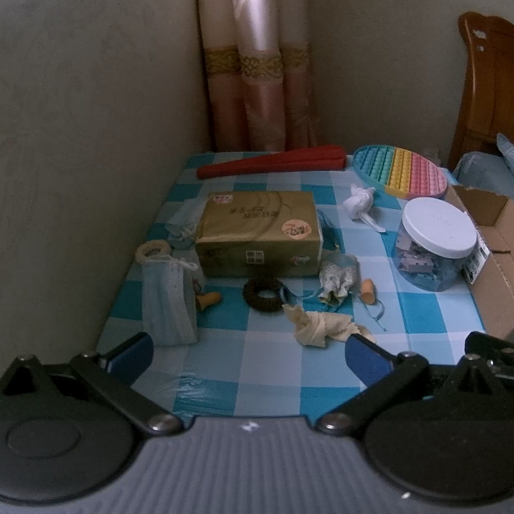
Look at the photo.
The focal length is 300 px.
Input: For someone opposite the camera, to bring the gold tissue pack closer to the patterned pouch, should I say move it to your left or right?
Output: left
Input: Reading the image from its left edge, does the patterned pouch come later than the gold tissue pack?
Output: yes
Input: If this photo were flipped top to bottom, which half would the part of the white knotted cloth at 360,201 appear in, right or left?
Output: right
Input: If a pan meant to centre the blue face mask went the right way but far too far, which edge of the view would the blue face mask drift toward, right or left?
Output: right
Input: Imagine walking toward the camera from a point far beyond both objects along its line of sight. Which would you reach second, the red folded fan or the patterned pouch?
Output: the patterned pouch
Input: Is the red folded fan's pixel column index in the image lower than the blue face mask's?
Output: no
